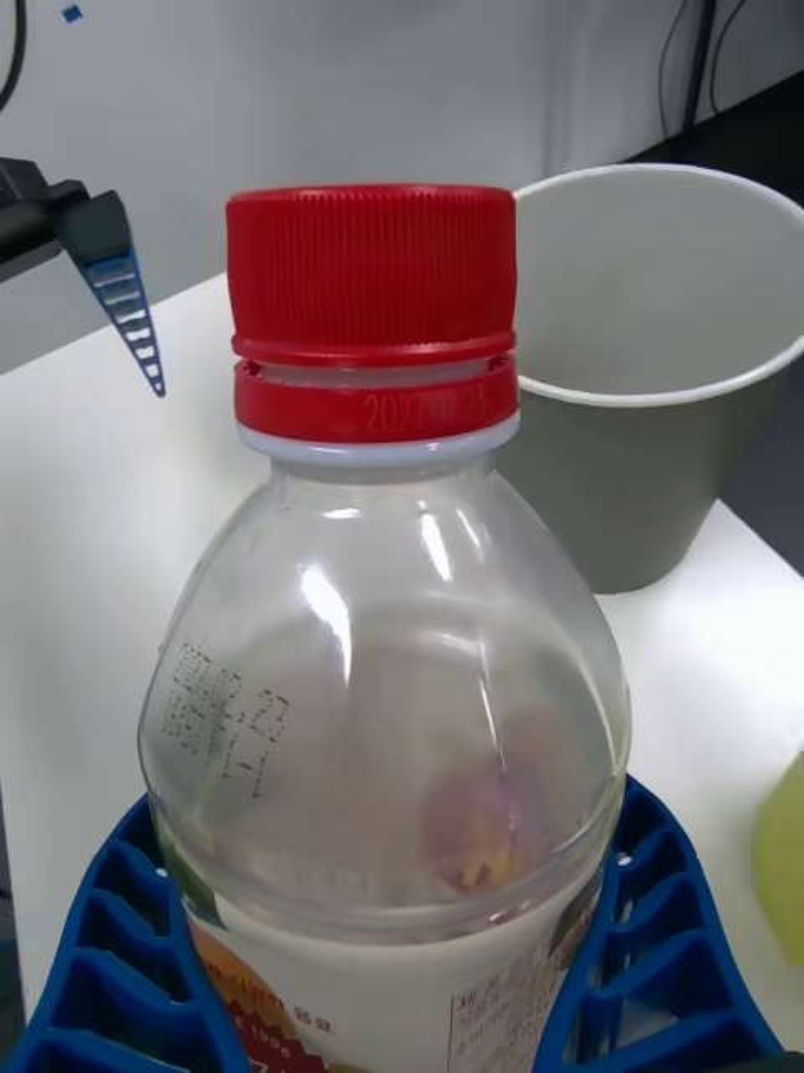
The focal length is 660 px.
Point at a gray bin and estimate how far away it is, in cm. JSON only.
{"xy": [652, 468], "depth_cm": 35.3}
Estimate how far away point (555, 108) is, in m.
1.815
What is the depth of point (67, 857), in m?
0.452
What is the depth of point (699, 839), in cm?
39.8
